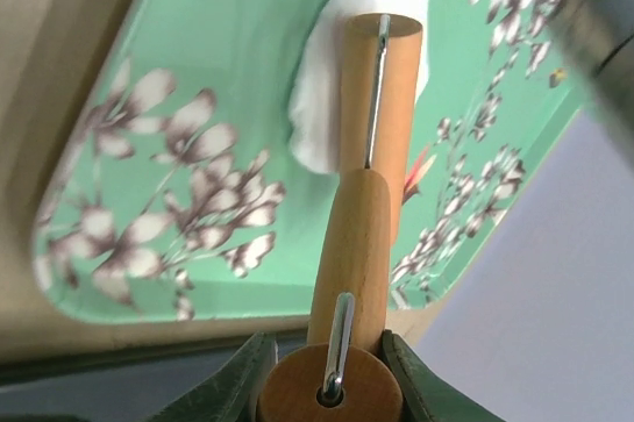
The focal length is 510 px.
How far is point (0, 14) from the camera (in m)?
0.12
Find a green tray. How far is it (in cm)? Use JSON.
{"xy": [179, 224], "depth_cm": 21.1}
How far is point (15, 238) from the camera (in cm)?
16.2
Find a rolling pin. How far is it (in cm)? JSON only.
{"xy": [330, 401], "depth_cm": 9.6}
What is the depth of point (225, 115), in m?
0.19
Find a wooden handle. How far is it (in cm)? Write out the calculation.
Location: (355, 262)
Endpoints: (323, 254), (388, 264)
Size in pixels = sqrt((388 - 323)**2 + (264 - 254)**2) = 66 px
Physical size ~ 2.3 cm
Distance from the camera = focal length * physical size / size in pixels = 510 * 2.3 / 66 = 17.8 cm
